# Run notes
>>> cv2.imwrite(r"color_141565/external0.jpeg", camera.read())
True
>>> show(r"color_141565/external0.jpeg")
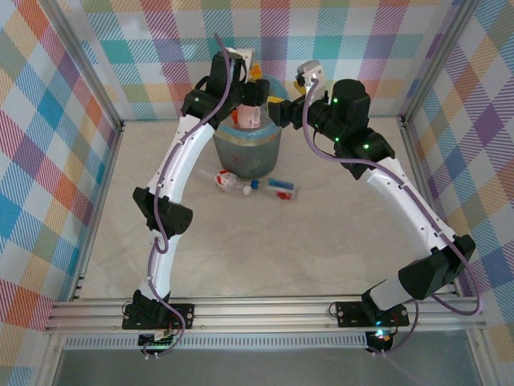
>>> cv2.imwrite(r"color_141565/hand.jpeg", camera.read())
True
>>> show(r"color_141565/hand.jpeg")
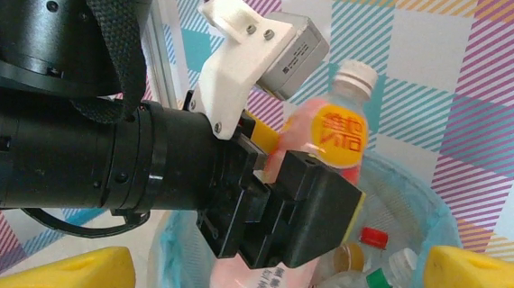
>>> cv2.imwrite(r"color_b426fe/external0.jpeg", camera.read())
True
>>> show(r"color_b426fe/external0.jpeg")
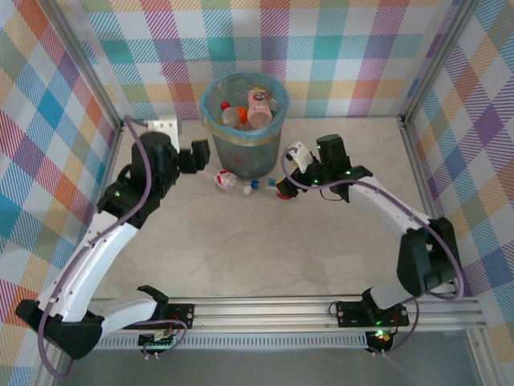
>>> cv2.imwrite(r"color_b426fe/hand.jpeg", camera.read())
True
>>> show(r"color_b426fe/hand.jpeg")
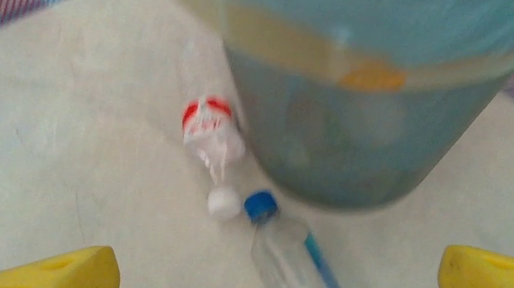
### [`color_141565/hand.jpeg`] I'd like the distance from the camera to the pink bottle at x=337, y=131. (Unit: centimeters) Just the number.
21.6

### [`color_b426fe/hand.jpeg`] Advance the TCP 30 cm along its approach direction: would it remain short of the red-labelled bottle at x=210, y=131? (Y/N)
N

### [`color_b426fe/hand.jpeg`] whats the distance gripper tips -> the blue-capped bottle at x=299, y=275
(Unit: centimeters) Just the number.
25.8

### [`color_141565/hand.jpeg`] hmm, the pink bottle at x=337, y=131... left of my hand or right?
right

